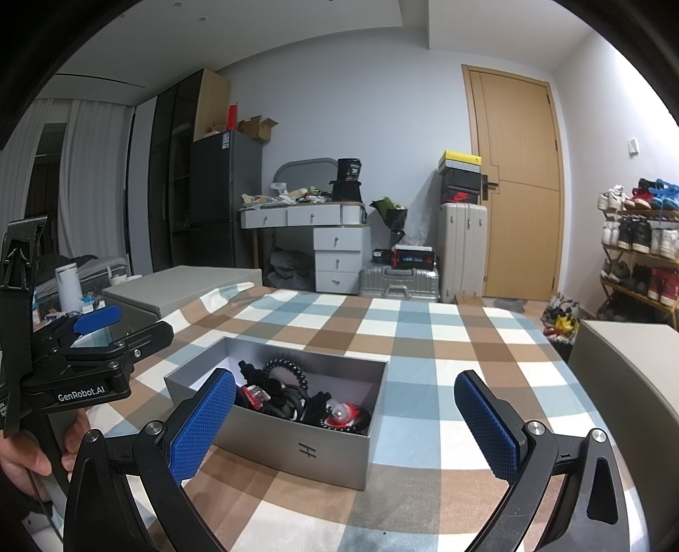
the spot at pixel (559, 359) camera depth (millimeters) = 298
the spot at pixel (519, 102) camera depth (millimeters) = 1447
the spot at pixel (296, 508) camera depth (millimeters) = 137
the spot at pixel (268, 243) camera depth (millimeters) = 2233
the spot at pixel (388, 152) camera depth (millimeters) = 1897
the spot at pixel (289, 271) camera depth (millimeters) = 2028
